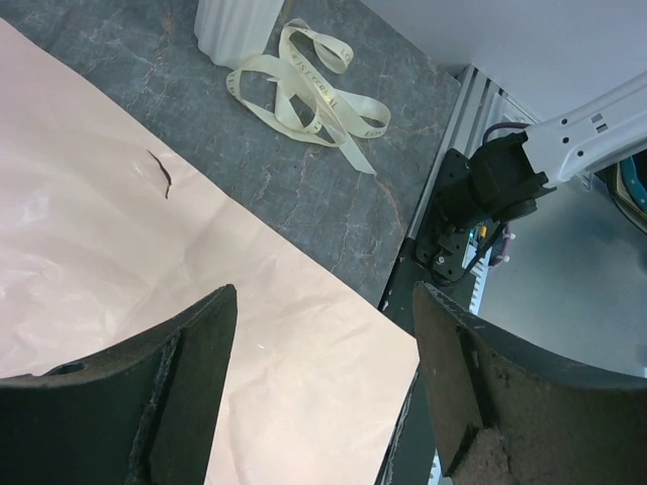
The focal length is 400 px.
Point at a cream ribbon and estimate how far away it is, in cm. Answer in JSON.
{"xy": [340, 111], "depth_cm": 50.8}
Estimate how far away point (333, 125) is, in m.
0.477
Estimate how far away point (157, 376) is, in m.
0.081
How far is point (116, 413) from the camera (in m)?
0.065
